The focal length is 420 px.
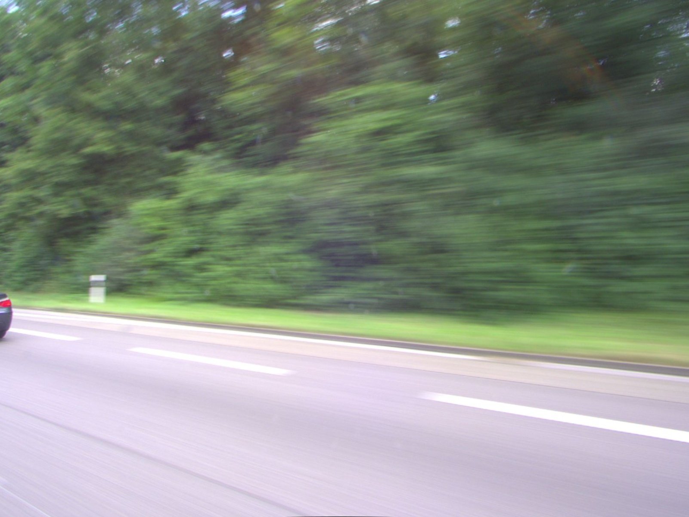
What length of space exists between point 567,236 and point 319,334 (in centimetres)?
604

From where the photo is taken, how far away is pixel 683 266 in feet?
28.6

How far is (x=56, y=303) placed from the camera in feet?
52.6

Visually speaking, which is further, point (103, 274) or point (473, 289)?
point (103, 274)

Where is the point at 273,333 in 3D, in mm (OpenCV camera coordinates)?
(-1722, 1738, 10153)

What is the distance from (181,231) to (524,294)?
38.6ft

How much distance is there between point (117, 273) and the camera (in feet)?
59.0

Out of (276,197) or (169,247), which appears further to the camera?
(169,247)

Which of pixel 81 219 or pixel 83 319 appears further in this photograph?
pixel 81 219

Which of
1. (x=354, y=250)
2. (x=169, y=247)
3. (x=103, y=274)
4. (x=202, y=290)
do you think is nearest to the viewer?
(x=354, y=250)

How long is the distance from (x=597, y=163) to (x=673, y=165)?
5.08ft

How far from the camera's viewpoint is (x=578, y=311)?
937 cm

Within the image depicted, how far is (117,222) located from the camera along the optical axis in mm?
18304

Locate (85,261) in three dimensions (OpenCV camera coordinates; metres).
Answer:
(-11.82, 0.15, 19.12)

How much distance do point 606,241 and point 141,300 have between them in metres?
15.1

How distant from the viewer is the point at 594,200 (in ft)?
31.5

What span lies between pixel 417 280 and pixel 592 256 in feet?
12.8

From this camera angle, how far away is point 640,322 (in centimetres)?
861

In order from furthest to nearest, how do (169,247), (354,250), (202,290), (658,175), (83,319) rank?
1. (169,247)
2. (202,290)
3. (83,319)
4. (354,250)
5. (658,175)

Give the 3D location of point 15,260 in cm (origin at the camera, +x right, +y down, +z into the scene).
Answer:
(-1951, 8, 2477)

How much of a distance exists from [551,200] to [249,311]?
8618mm

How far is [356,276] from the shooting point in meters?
12.1

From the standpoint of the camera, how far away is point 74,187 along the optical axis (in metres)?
20.3
